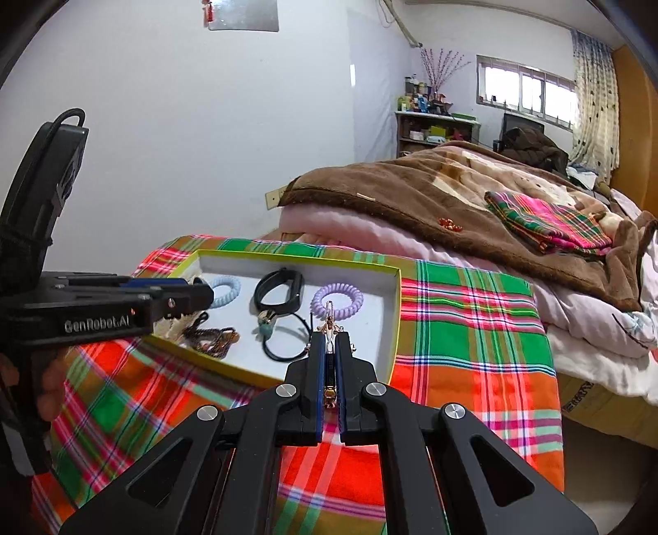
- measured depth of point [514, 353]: 7.6 inches
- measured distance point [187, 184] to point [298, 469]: 40.6 inches
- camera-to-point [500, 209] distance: 20.8 inches
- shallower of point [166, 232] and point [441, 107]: Point [166, 232]
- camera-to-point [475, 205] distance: 22.4 inches
